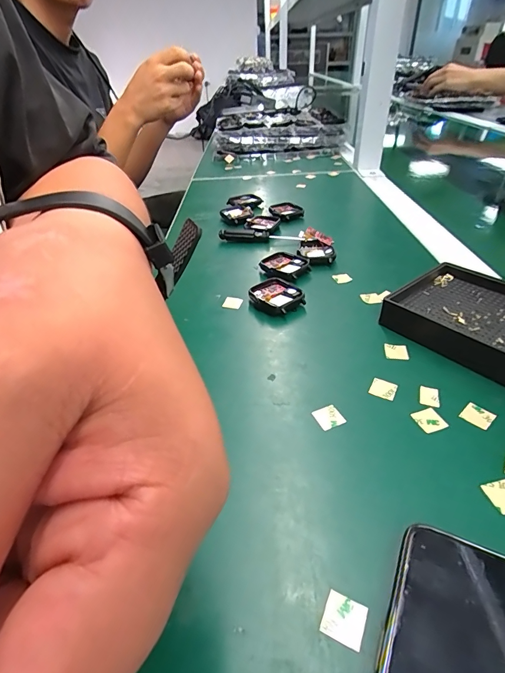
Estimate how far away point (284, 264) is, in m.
0.364
